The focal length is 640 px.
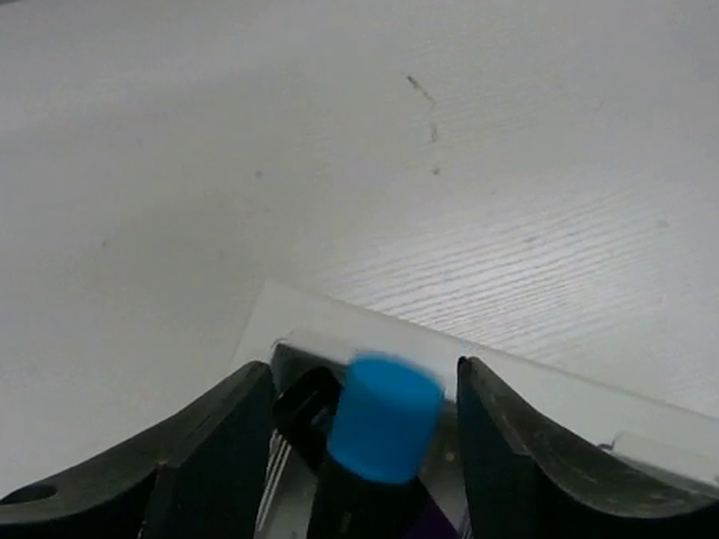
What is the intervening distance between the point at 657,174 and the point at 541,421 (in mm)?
259

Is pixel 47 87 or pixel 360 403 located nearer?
pixel 360 403

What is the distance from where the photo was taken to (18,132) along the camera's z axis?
0.35 metres

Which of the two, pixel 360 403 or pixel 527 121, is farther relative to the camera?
pixel 527 121

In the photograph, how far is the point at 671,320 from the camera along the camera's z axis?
0.30 meters

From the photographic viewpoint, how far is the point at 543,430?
0.317 feet

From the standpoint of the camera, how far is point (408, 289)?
1.016ft

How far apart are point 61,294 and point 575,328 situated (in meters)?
0.25

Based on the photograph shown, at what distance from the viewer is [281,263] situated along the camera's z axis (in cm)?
31.8

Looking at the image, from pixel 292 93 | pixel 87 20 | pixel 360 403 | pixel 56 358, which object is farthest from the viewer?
pixel 87 20

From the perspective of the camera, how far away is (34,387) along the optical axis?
0.31m

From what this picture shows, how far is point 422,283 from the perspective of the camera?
1.017ft

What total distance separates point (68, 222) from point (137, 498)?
29.3cm

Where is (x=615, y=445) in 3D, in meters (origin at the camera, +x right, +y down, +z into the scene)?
(0.066, 0.046, 0.160)

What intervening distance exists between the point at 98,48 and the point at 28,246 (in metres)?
0.12

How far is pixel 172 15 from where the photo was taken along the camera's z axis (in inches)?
14.43

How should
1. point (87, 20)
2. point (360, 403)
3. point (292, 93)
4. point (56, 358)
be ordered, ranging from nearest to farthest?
point (360, 403) → point (56, 358) → point (292, 93) → point (87, 20)

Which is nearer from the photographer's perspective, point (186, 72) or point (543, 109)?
point (543, 109)

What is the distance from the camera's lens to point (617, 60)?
0.34 m

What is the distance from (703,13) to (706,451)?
0.28m

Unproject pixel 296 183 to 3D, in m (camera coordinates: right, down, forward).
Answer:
(-0.032, -0.044, 0.330)

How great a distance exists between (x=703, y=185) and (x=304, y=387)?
24.3cm

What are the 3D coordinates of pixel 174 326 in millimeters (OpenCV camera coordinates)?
(-90, 28, 313)
